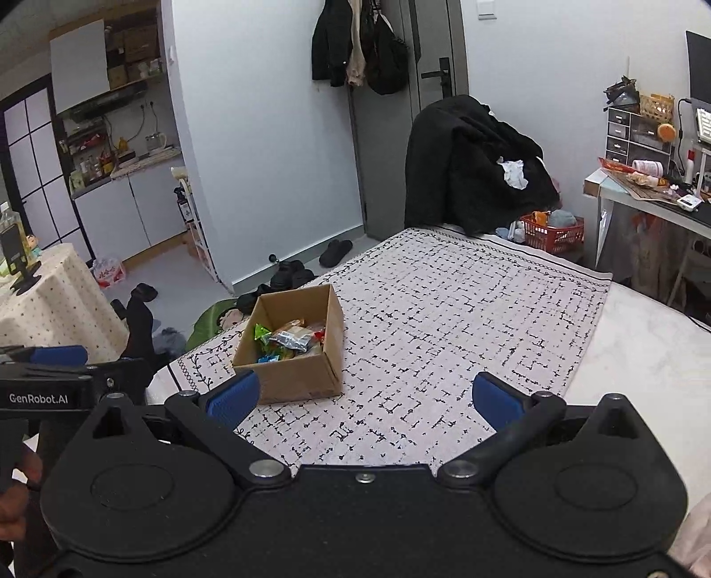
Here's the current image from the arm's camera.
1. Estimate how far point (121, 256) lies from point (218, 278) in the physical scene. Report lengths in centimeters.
115.5 centimeters
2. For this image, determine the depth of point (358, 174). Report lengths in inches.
73.6 inches
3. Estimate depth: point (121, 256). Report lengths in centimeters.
207.8 centimeters
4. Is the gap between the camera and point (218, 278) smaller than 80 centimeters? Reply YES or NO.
NO
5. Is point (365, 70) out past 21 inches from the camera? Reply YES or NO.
YES
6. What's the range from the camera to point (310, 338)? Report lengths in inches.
21.6 inches
